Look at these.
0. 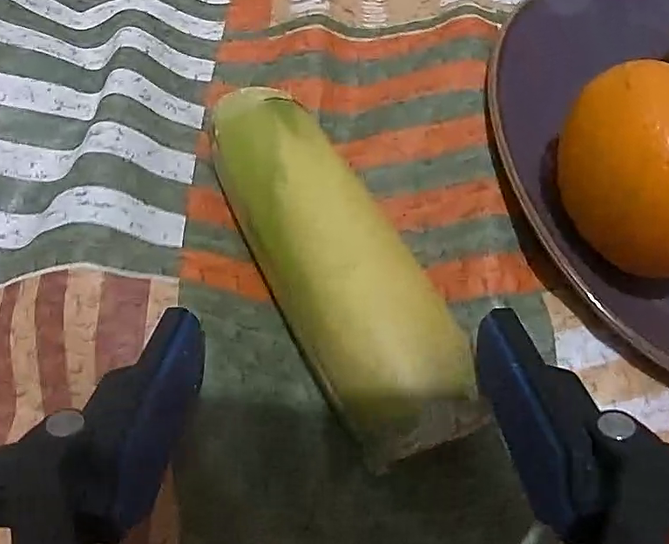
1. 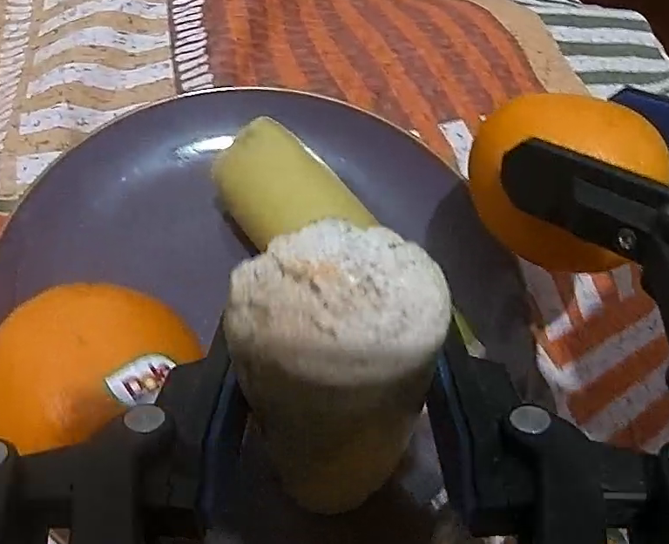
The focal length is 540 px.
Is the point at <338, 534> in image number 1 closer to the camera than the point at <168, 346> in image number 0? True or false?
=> false
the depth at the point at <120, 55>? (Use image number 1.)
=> roughly 0.225 m
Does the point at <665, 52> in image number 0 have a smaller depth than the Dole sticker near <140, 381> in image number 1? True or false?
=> false
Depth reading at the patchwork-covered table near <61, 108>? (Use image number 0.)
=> roughly 0.162 m
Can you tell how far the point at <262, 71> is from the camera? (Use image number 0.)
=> roughly 0.184 m
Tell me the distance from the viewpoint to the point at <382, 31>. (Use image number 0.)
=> roughly 0.194 m
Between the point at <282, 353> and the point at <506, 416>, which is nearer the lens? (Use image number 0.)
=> the point at <506, 416>
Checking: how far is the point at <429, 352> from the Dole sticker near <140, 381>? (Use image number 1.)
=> roughly 0.071 m
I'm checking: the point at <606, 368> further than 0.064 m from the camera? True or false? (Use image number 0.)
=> true
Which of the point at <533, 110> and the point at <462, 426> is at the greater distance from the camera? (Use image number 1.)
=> the point at <533, 110>
